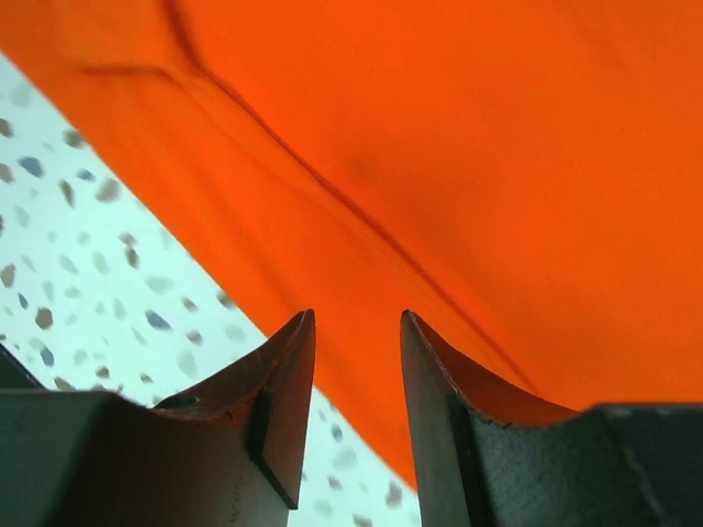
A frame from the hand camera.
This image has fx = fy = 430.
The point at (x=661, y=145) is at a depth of 21.8cm.
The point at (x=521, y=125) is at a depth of 22.9cm.
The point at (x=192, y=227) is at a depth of 28.0cm.
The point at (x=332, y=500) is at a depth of 31.5cm.
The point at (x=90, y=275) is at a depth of 30.6cm.
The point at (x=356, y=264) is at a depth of 26.5cm.
